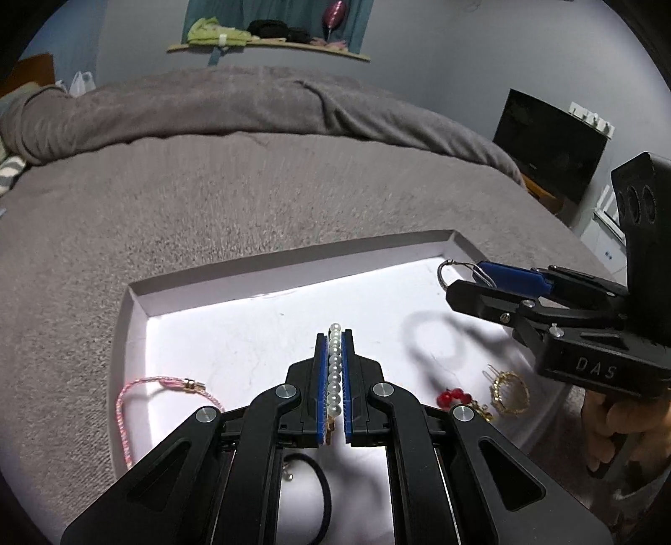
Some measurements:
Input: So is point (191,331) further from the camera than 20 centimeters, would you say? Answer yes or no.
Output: no
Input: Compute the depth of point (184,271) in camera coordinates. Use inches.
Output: 5.9 inches
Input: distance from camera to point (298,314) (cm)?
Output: 18.2 centimeters
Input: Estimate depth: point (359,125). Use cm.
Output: 52.9 centimeters
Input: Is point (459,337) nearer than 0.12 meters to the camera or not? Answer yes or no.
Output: no
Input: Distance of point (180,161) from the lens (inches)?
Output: 13.3 inches
